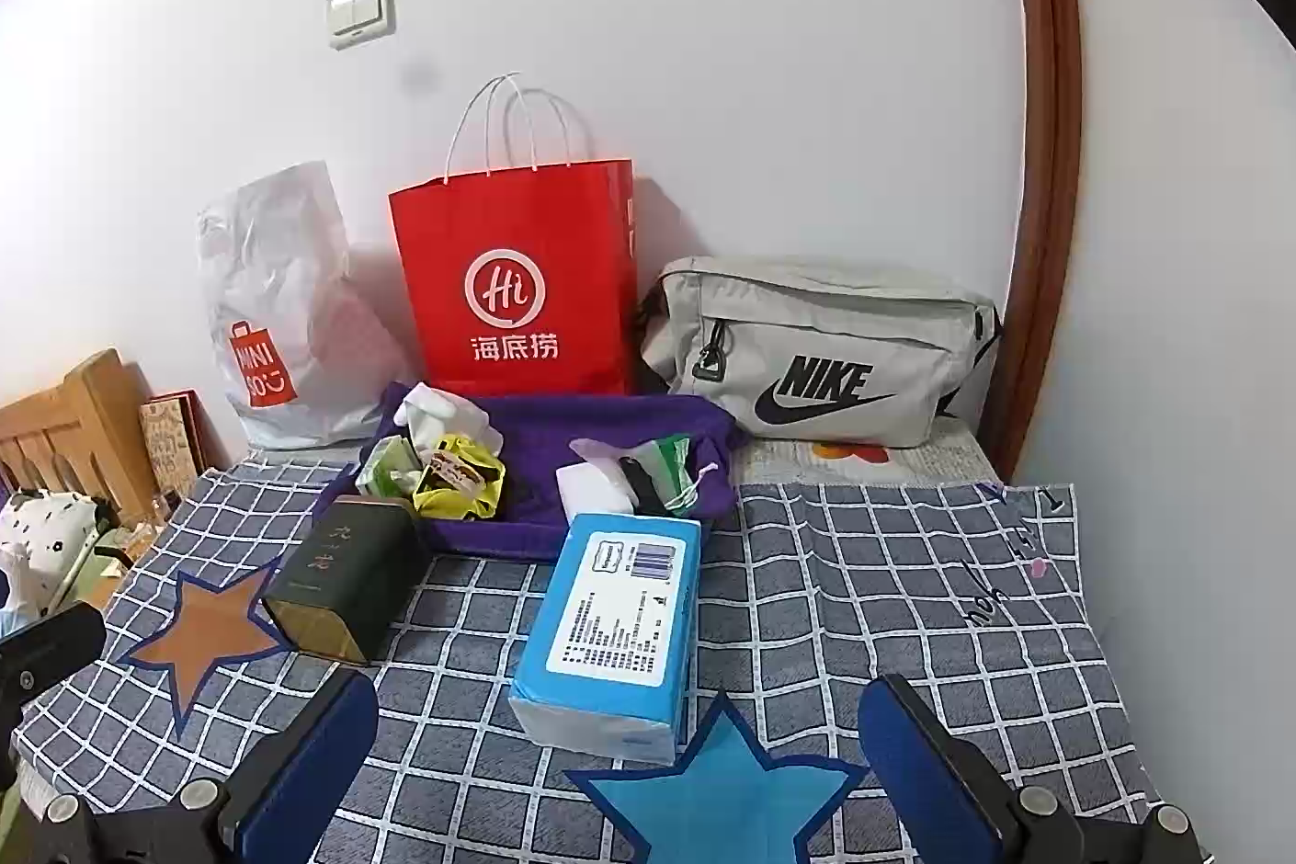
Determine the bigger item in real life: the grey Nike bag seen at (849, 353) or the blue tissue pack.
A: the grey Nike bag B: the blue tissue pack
A

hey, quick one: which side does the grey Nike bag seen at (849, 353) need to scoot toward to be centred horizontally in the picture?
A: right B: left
B

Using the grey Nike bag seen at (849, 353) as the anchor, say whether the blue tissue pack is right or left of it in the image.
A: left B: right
A

